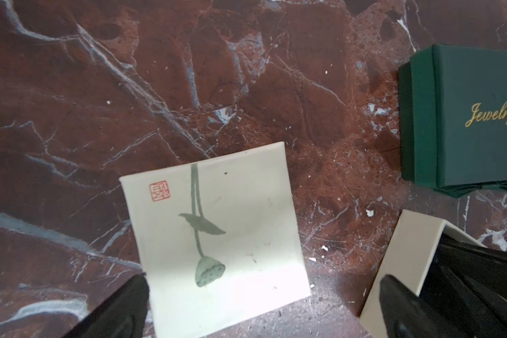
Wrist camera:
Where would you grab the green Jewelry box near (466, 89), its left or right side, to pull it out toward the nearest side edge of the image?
Right.
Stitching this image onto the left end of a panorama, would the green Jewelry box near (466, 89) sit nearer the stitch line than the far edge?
Yes.
